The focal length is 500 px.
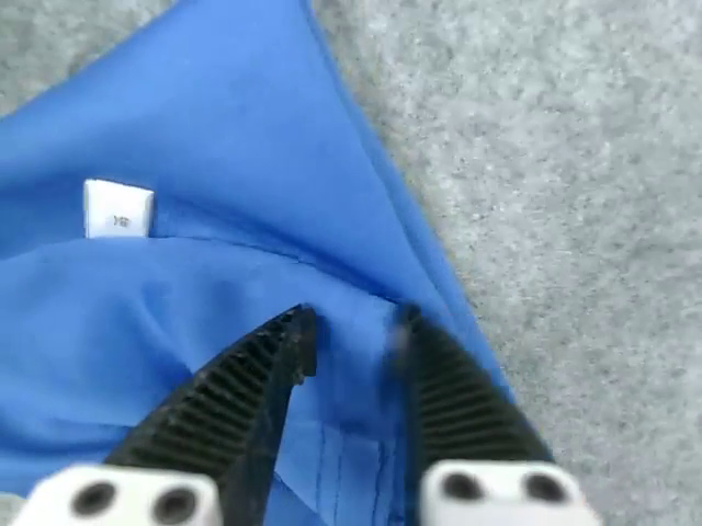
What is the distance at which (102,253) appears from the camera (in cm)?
13.1

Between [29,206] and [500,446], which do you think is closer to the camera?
[500,446]

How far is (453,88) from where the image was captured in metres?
0.13

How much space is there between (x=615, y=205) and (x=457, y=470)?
0.319ft

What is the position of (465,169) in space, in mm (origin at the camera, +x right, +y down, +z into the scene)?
(33, -24, 135)

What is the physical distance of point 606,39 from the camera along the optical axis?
0.12 meters

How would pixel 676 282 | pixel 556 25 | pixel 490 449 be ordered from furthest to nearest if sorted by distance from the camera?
pixel 676 282 > pixel 556 25 > pixel 490 449

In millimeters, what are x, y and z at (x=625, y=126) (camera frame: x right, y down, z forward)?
(73, -34, 130)

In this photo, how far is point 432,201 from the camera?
0.453 ft

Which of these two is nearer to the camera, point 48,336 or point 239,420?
point 239,420

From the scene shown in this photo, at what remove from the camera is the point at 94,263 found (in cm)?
13.1

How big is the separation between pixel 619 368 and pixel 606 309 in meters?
0.02

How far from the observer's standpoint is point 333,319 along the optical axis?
0.14 metres

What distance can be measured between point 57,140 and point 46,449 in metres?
0.09

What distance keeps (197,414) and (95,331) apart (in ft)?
0.20

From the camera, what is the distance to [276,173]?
0.12 m

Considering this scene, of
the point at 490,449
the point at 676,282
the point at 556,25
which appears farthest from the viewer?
the point at 676,282

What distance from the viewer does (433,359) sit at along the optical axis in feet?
0.35

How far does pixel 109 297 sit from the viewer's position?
13.4cm

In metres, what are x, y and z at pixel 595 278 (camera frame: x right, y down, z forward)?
(0.074, 0.007, 0.149)

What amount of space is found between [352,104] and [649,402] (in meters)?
0.14

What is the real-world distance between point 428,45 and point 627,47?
49 mm

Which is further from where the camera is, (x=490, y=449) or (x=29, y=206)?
(x=29, y=206)
